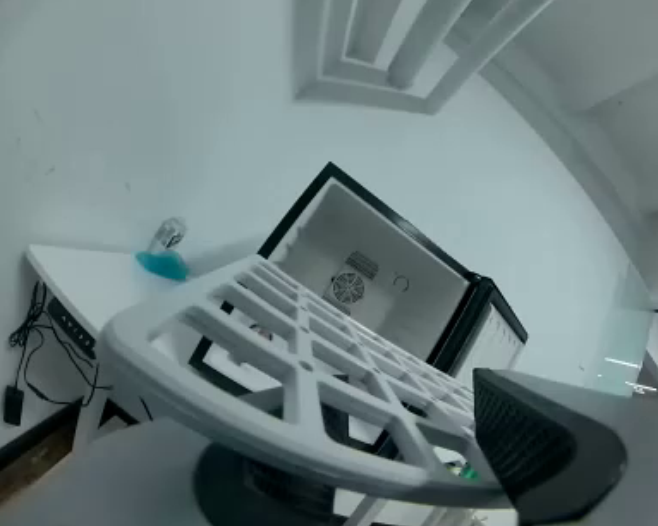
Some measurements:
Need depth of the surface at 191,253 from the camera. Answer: Around 95.3 cm.
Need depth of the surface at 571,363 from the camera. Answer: Around 110.1 cm.
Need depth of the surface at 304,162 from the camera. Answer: Around 100.4 cm.
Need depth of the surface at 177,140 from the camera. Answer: Around 70.6 cm.
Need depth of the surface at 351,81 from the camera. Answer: Around 104.1 cm.
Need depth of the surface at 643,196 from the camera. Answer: Around 122.1 cm.
